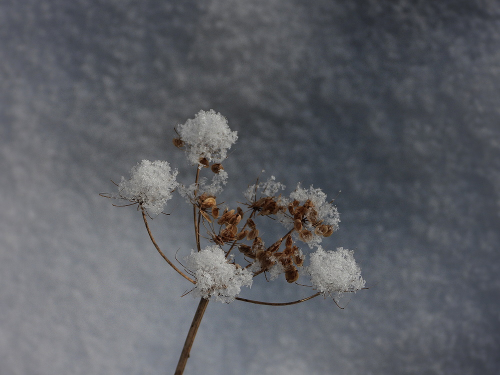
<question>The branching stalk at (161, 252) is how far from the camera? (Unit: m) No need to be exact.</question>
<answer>0.16m</answer>
